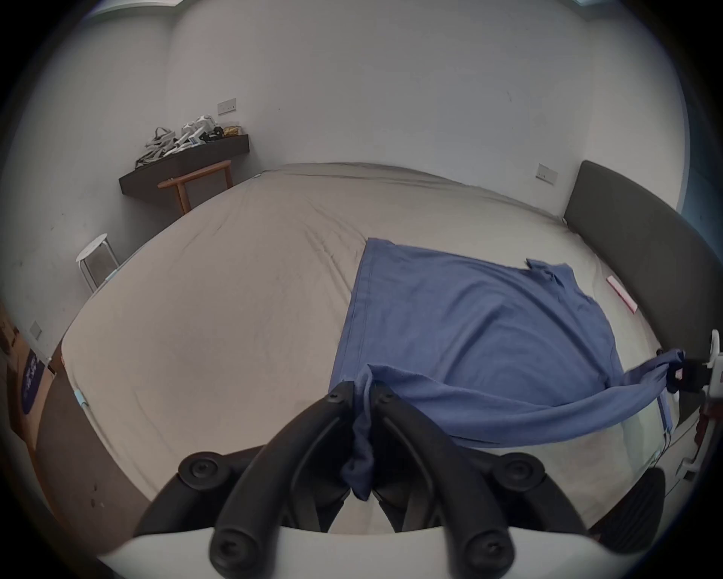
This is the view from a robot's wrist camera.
is the camera less than 55 centimetres away from the spot at pixel column 218, row 351
Write 1 for yes and 0 for no. 1
Is the distance from the camera to the spot at pixel column 416, row 350 greater than the distance to the spot at pixel column 302, row 140? Write 1 for yes and 0 for no. 0
What is the distance between the camera and the spot at pixel column 425, row 219? Roughly is fine. Spell it out. Sixty centimetres.
Compute the depth of the spot at pixel column 381, row 342 in camera coordinates. Roughly is fine. Spell it out. Twenty-eight centimetres.
